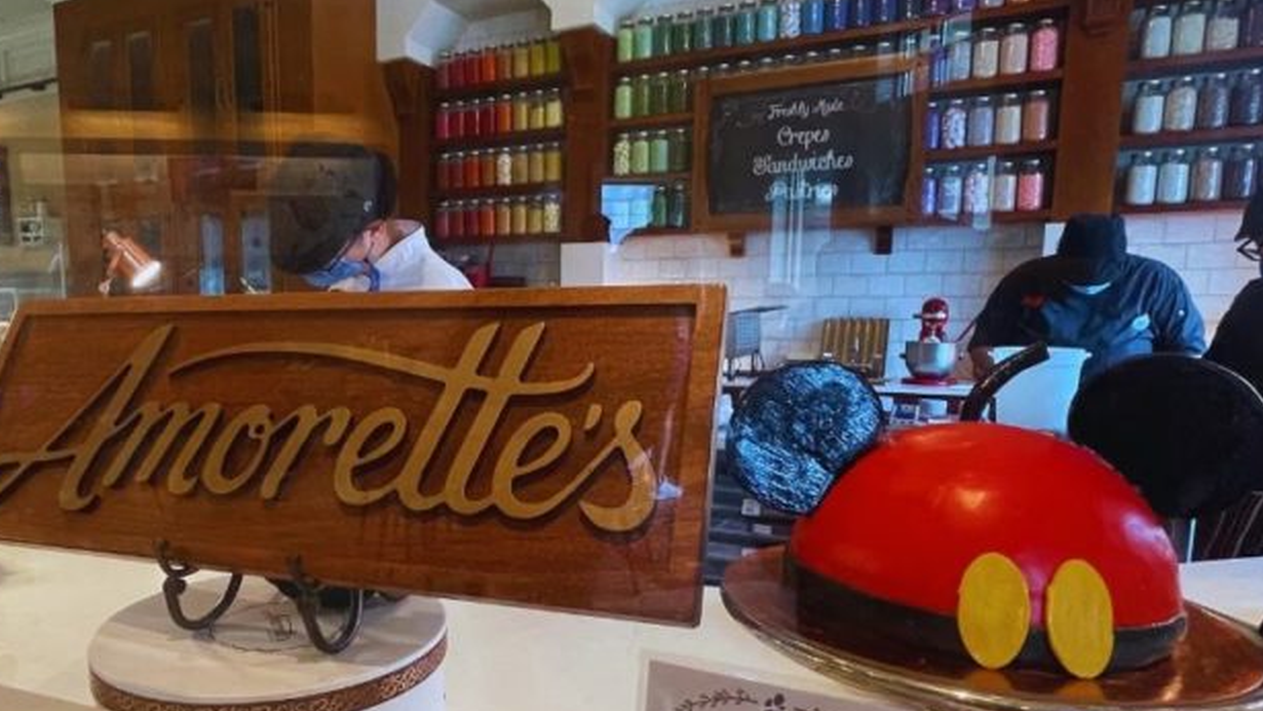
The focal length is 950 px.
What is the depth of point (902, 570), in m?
0.46
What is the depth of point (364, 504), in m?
0.61
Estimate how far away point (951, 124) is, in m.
0.70
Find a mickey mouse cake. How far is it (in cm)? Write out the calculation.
Position in the image: (955, 533)
Edges: (730, 444), (1183, 629)
Apparent span = sqrt((1183 - 730)**2 + (629 - 444)**2) = 489 px
Actual span ~ 23.7 cm
Distance = focal length * actual span / apparent span = 950 * 23.7 / 489 = 46.0 cm
